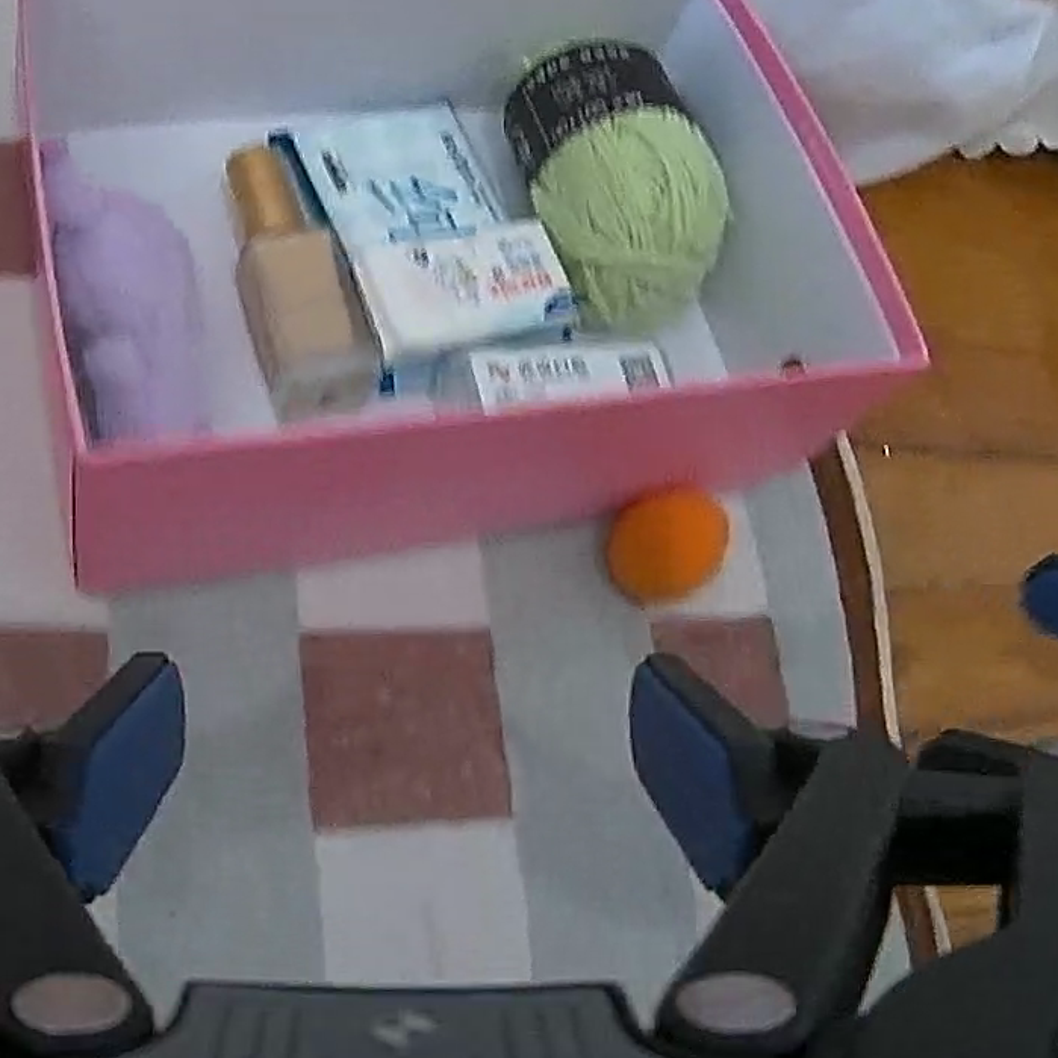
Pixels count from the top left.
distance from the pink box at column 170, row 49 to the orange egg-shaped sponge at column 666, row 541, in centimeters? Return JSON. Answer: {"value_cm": 26.1}
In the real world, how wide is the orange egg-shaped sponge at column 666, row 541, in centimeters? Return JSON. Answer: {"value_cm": 4.6}
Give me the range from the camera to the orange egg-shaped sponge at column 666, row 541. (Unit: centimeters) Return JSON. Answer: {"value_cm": 39.0}
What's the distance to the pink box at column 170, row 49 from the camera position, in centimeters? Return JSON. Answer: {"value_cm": 41.3}
